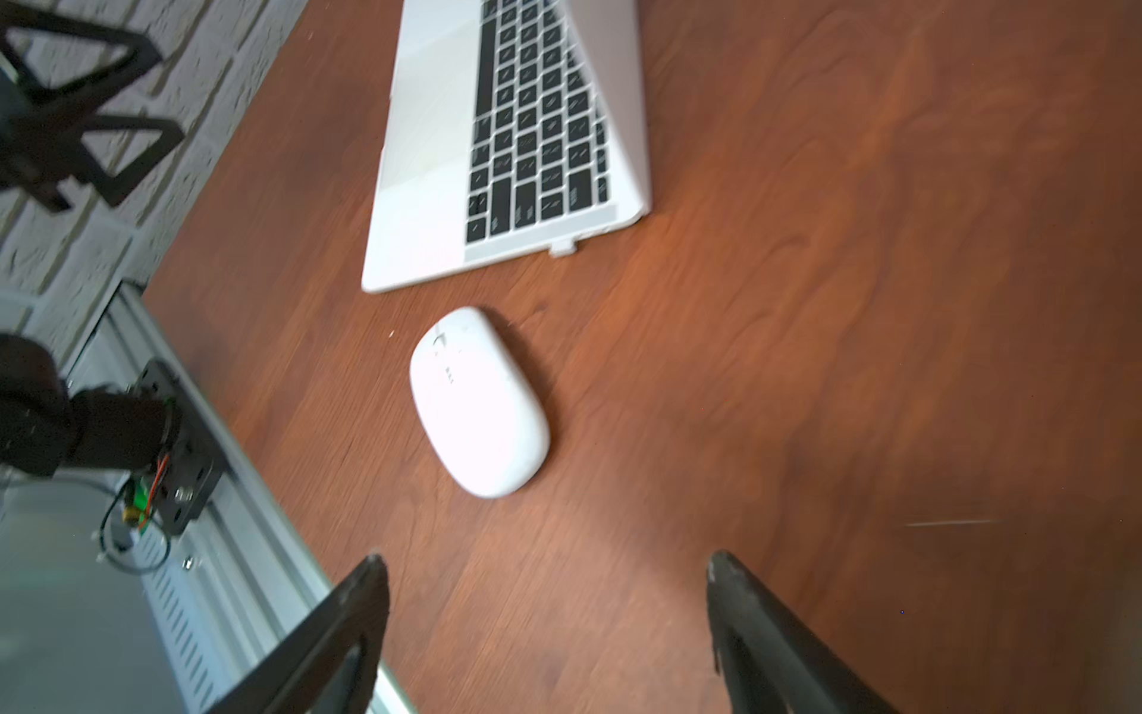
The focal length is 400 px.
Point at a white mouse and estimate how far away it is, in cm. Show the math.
Position in the image: (477, 405)
Edges: (429, 330), (522, 484)
Size in the image = sqrt((522 - 429)^2 + (484 - 330)^2) = 180 px
Real size: about 10.1 cm
Depth = focal length * real size / size in the image = 400 * 10.1 / 180 = 22.4 cm
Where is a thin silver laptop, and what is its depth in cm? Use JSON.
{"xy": [513, 157], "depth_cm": 28.0}
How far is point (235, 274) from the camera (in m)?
0.42
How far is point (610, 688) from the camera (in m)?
0.17
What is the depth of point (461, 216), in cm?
28.7
